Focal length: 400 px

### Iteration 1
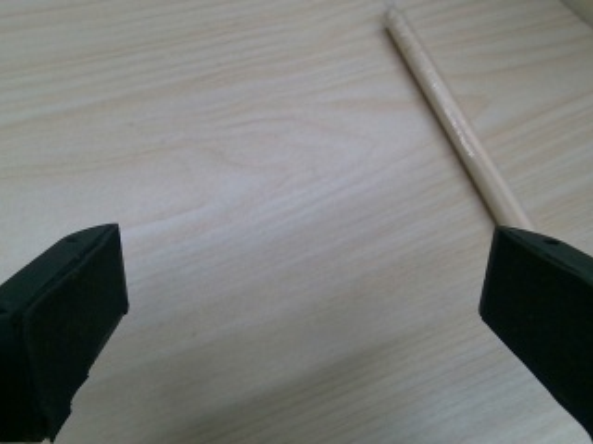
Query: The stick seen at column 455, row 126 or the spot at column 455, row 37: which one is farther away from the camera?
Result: the spot at column 455, row 37
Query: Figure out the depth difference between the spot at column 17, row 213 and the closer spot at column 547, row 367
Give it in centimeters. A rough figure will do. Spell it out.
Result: five centimetres
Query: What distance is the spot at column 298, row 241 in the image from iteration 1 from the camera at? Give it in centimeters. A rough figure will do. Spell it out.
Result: fourteen centimetres
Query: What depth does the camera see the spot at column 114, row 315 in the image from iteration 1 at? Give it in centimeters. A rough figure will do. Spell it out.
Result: eight centimetres

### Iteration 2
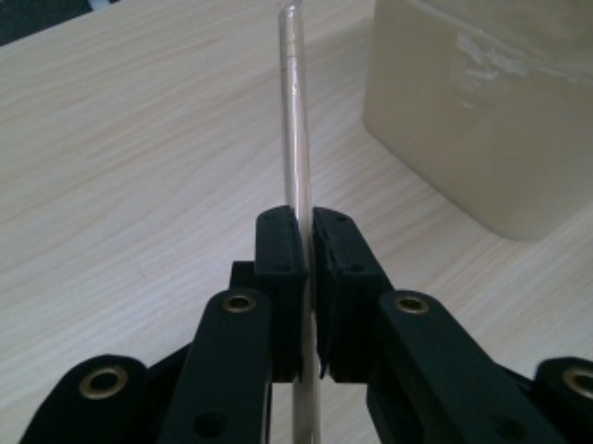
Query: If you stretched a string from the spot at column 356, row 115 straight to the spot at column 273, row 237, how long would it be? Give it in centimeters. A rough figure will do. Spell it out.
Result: twenty-one centimetres
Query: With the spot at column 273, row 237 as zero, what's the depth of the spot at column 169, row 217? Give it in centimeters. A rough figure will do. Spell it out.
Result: fifteen centimetres
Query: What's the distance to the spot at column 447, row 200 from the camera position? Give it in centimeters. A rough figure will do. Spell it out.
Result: twenty-five centimetres
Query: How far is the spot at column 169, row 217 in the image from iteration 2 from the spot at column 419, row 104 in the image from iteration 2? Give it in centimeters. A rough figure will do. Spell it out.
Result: sixteen centimetres
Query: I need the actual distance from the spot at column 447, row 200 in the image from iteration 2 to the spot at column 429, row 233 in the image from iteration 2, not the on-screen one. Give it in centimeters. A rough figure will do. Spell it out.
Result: three centimetres
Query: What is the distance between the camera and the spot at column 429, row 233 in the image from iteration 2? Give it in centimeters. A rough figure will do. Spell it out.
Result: twenty-four centimetres
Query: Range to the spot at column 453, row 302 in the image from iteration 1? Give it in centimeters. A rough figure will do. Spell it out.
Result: fourteen centimetres
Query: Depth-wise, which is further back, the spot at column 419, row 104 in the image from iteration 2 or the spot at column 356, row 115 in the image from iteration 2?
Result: the spot at column 356, row 115 in the image from iteration 2
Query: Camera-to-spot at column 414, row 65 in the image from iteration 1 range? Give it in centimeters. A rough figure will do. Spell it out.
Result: eighteen centimetres
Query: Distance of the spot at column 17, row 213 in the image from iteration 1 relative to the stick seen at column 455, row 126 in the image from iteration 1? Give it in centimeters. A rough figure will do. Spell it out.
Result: seventeen centimetres
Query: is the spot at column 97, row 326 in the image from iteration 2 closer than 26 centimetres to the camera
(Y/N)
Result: Y
